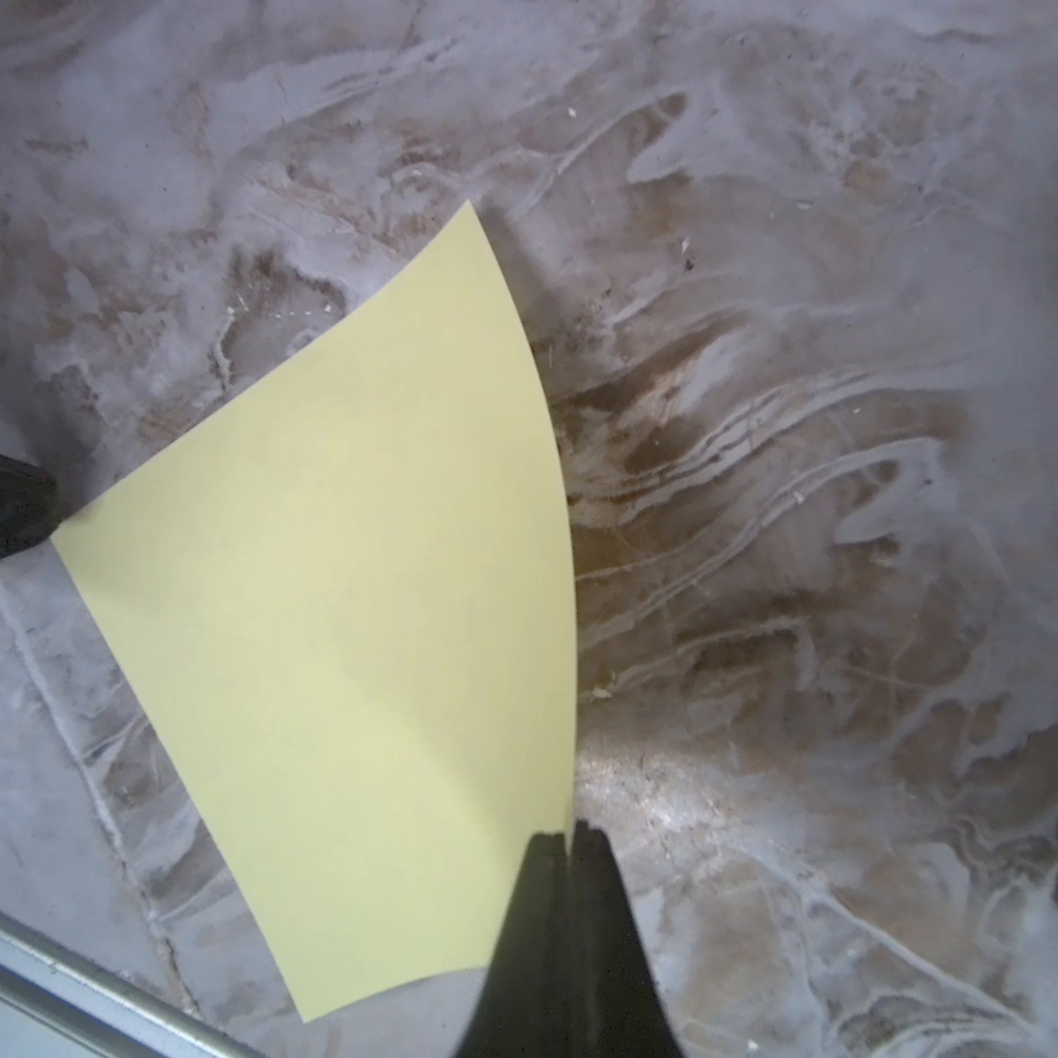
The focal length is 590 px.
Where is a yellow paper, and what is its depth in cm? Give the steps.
Location: (321, 570)
Edges: (165, 748), (568, 536)
Size in pixels = sqrt((568 - 165)**2 + (748 - 536)**2) = 455 px
Actual size ~ 12.5 cm
Depth = focal length * actual size / size in pixels = 590 * 12.5 / 455 = 16.2 cm
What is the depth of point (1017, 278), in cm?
13.3
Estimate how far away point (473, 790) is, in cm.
15.0
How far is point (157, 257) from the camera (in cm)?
15.7
